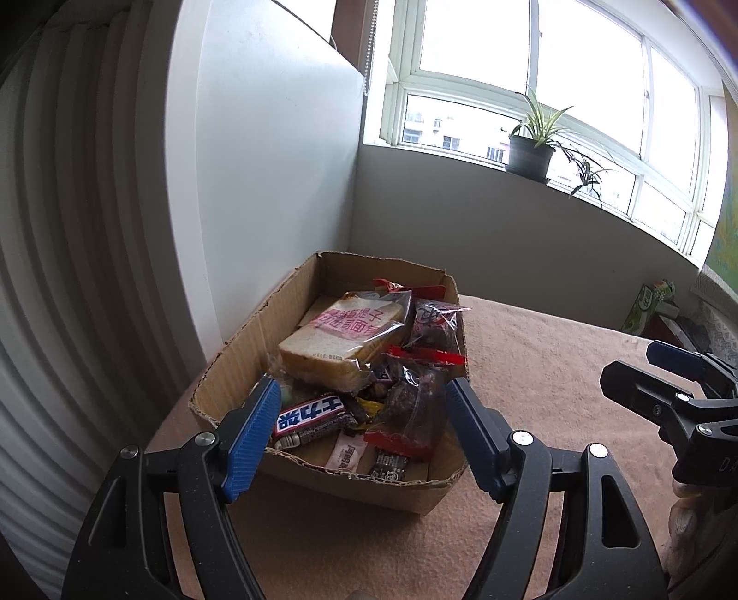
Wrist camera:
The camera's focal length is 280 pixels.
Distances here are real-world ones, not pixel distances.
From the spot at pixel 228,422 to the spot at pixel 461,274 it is 0.846 m.
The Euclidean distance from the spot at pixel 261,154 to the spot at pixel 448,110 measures 1.378 m.
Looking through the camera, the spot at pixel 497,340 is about 0.328 m away.
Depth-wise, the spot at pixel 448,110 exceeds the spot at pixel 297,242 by 0.731 m.
